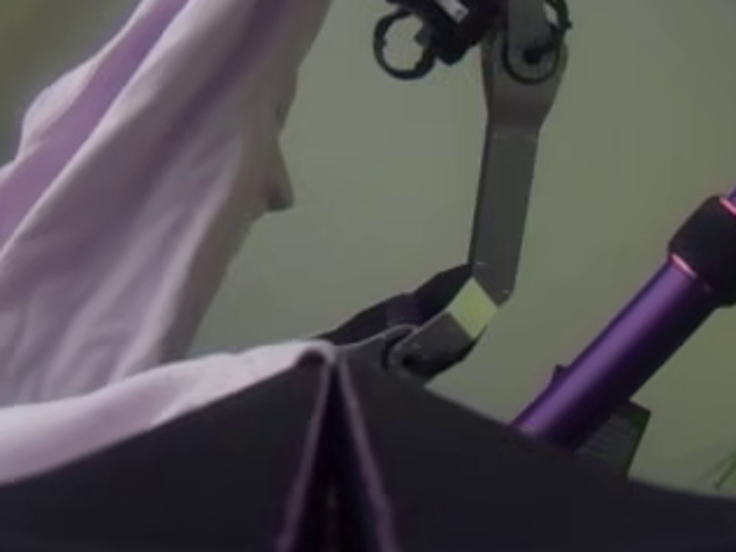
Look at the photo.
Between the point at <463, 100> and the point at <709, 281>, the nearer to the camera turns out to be the point at <709, 281>.
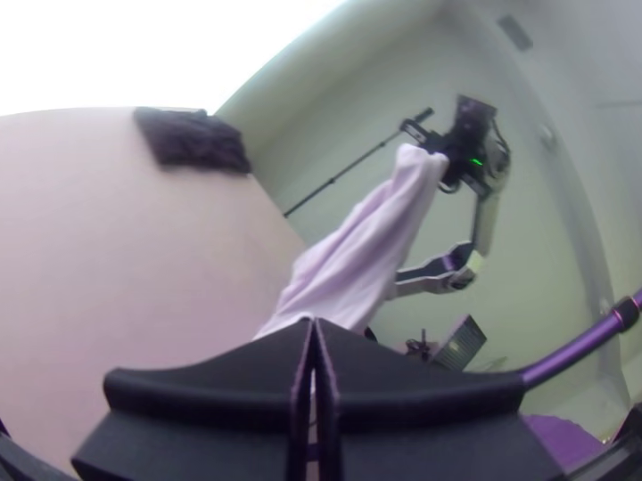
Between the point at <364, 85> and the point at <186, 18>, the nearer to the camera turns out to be the point at <186, 18>.
